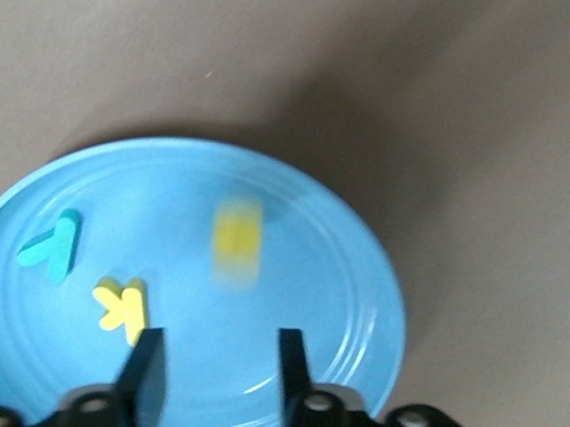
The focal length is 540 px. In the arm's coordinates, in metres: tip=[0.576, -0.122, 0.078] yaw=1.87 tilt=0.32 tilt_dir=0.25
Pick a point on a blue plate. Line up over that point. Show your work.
Blue plate: pixel (210, 240)
Going straight down, the gripper lands at: (231, 227)
Offset right in the picture ≈ -0.010 m
Offset up in the picture ≈ -0.006 m
Picture right, in the arm's axes = (cos(yaw), sin(yaw)) = (cos(1.87), sin(1.87)) = (-0.295, 0.956)
Picture up, in the arm's axes = (-sin(yaw), cos(yaw)) = (-0.956, -0.295)
Move = offset right * picture right + offset up * picture up = -0.010 * (-0.295, 0.956) + (-0.006) * (-0.956, -0.295) = (0.009, -0.008) m
Goal = tip + move = (0.576, -0.122) + (0.009, -0.008) = (0.585, -0.130) m
Length of the move = sqrt(0.009^2 + (-0.008)^2) = 0.012 m
Lined up already (within 0.02 m)? 0.012 < 0.02, so yes
